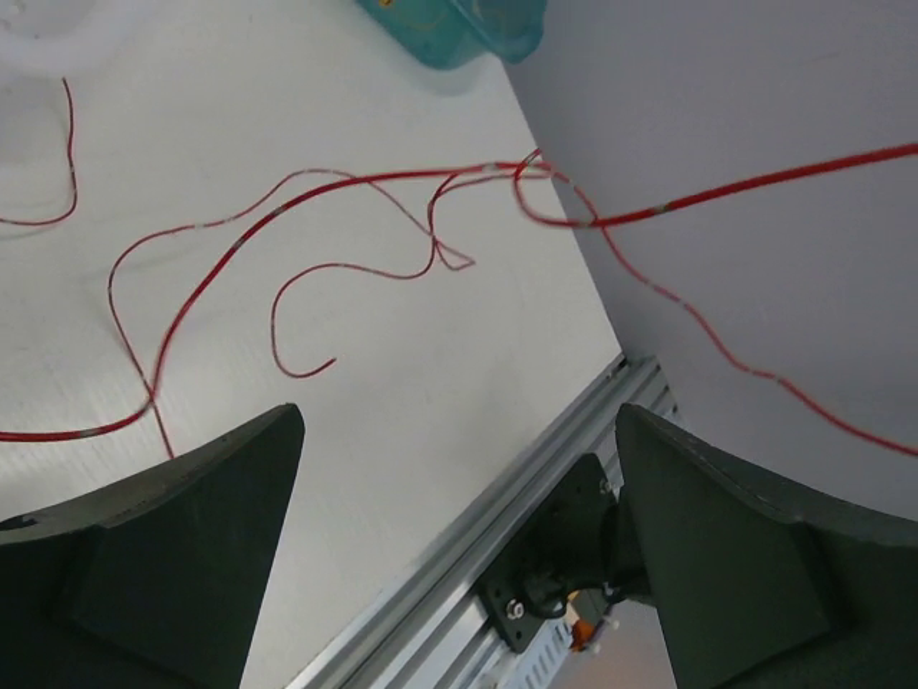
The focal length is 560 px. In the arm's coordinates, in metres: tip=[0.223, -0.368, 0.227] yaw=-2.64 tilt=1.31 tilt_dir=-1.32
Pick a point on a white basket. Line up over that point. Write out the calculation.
White basket: pixel (55, 39)
Spot straight below the gripper: (183, 479)
Gap right in the picture ≈ -0.102 m
Gap up in the picture ≈ 0.145 m
Picture right, in the arm's axes = (cos(yaw), sin(yaw)) = (cos(-2.64), sin(-2.64)) = (-0.877, -0.481)
Picture up, in the arm's axes = (-sin(yaw), cos(yaw)) = (0.481, -0.877)
Move = gap right × picture right + gap up × picture up = -0.102 × (-0.877, -0.481) + 0.145 × (0.481, -0.877) = (0.159, -0.078) m
New position = tip + move = (0.223, -0.368) + (0.159, -0.078) = (0.382, -0.446) m
Length of the move = √(0.159² + (-0.078)²) = 0.177 m
Already lined up (within 0.02 m)? 0.177 ≥ 0.02, so no
